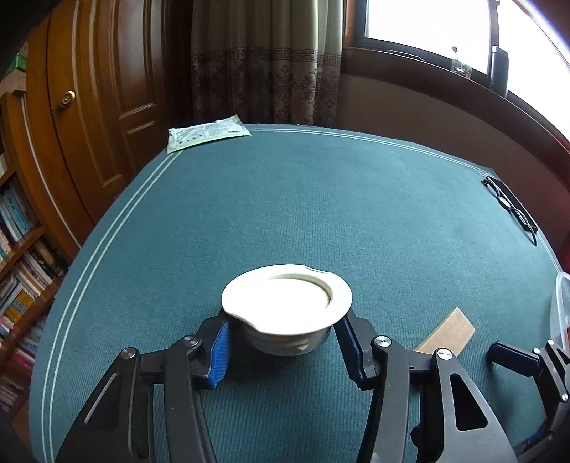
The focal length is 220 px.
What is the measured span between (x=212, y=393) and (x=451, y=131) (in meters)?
0.815

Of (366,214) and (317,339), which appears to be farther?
(366,214)

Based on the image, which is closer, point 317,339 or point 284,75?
point 317,339

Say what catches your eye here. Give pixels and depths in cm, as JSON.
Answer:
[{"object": "green table mat", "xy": [285, 199], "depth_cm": 22.0}, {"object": "white lidded bowl", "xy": [287, 306], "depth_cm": 10.2}]

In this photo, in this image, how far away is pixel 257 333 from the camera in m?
0.088

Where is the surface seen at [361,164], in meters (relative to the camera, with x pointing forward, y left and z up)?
(0.283, -0.108, 0.110)

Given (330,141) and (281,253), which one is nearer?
(281,253)

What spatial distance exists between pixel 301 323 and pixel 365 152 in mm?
312

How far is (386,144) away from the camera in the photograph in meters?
0.350

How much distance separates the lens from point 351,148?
317mm

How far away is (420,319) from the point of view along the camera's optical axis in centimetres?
13.3

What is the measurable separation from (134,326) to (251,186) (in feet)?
0.591

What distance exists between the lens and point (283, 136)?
33.8cm

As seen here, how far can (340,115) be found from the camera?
709 millimetres

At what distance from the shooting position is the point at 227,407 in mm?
94

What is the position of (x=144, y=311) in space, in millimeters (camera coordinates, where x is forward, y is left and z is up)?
(130, 103, -51)

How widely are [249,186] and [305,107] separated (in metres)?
0.575

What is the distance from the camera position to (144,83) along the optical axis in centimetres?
59.5
